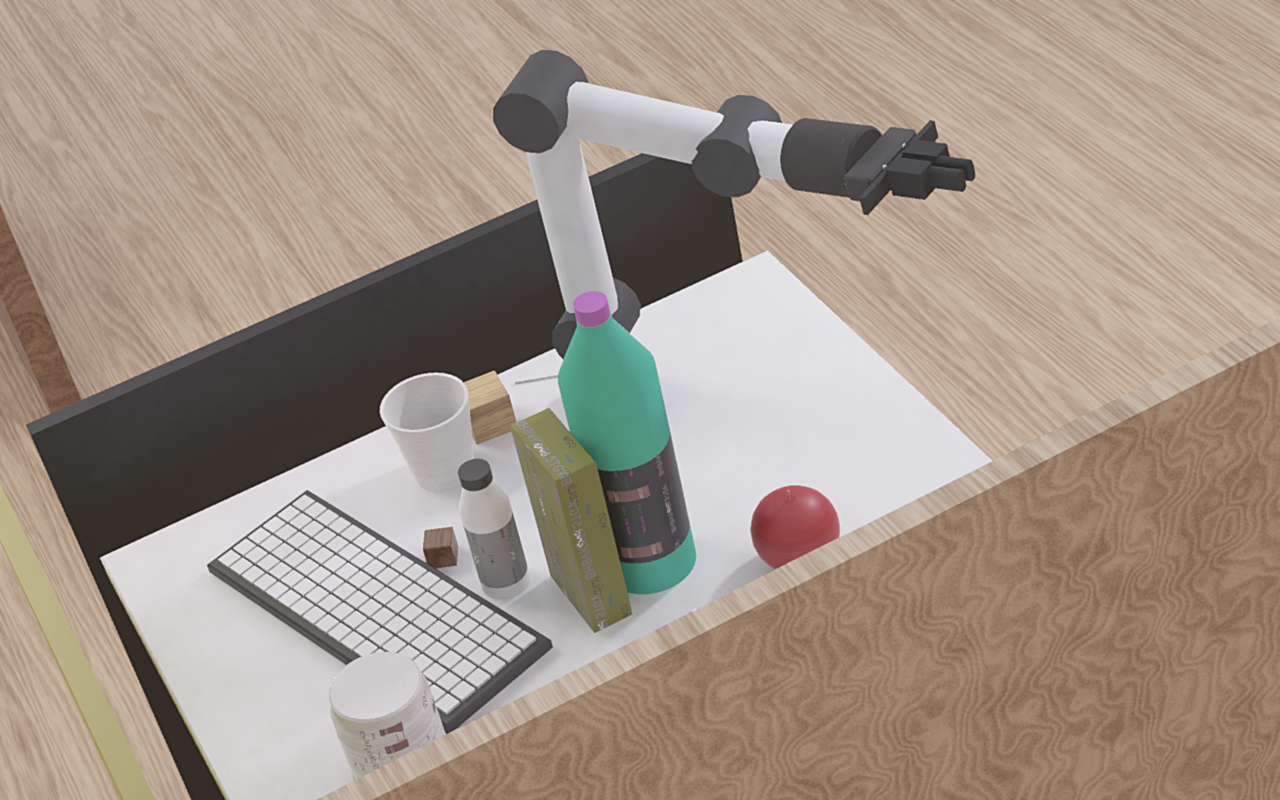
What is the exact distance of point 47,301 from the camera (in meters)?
3.860

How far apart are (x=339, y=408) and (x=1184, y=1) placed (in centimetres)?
198.8

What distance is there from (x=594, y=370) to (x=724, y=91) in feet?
6.571

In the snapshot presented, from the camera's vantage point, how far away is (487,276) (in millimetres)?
2549

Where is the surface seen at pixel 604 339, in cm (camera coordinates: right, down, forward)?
(-3.0, -5.2, 205.5)

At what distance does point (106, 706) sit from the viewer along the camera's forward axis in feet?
5.982

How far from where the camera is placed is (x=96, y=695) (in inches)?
72.22

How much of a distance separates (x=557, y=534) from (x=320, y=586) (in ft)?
0.884

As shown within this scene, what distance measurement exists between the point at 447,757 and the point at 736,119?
0.956 metres

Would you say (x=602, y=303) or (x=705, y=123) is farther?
(x=705, y=123)

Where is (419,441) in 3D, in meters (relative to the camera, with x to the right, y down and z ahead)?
(-0.213, 0.040, 2.317)

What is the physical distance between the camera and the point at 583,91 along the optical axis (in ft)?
7.185

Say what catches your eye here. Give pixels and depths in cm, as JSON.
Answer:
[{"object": "bottle", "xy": [491, 532], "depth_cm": 218.6}, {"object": "cup", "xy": [431, 428], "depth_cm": 230.6}]

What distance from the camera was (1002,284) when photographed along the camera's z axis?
347.7cm

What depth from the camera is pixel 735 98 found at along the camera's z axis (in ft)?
7.328

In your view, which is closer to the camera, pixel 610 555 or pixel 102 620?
pixel 610 555

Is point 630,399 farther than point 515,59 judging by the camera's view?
No

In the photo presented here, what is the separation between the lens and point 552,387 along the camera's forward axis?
2469 mm
